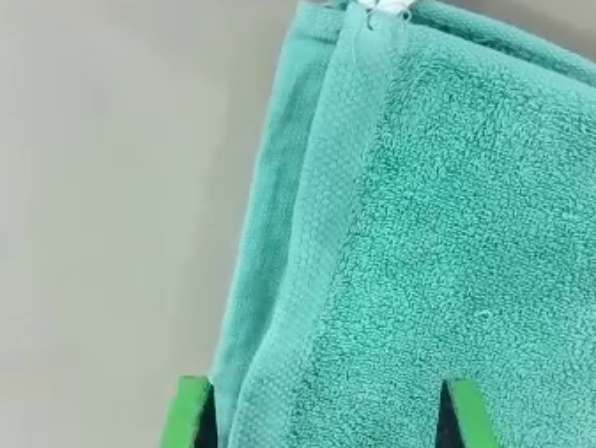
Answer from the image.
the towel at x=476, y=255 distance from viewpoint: 189 millimeters
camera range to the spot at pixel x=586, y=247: 180 millimeters
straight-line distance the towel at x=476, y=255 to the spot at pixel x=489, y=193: 20 millimeters
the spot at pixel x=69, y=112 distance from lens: 217 millimeters
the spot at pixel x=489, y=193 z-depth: 180 millimeters
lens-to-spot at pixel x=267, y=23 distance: 194 millimeters
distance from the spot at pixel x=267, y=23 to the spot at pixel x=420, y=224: 77 millimeters
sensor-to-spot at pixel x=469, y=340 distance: 200 millimeters
